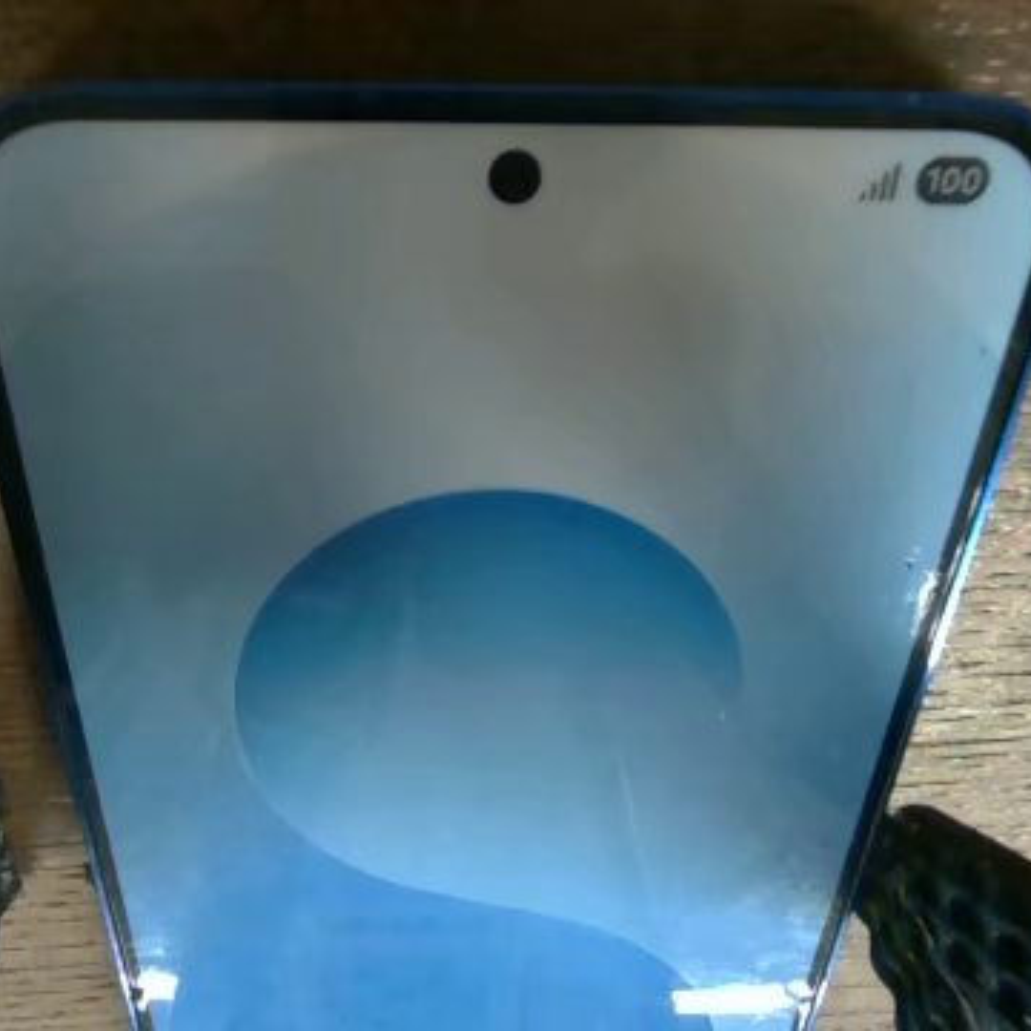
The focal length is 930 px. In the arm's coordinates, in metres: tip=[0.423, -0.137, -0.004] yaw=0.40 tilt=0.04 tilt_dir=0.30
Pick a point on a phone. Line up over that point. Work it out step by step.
Phone: pixel (496, 385)
Going straight down, the gripper lands at: (442, 846)
Offset right in the image: about 0.003 m
Offset up in the image: about 0.051 m
Image right, in the arm's axes = (cos(yaw), sin(yaw)) = (cos(0.40), sin(0.40)) = (0.921, 0.389)
Image up, in the arm's axes = (-sin(yaw), cos(yaw)) = (-0.389, 0.921)
Move = offset right * image right + offset up * image up = 0.003 * (0.921, 0.389) + 0.051 * (-0.389, 0.921) = (-0.017, 0.048) m
Target = tip + move = (0.423, -0.137) + (-0.017, 0.048) = (0.406, -0.089) m
Distance to move = sqrt((-0.017)^2 + 0.048^2) = 0.051 m
Lined up to begin with (within 0.02 m)? 0.051 >= 0.02, so no
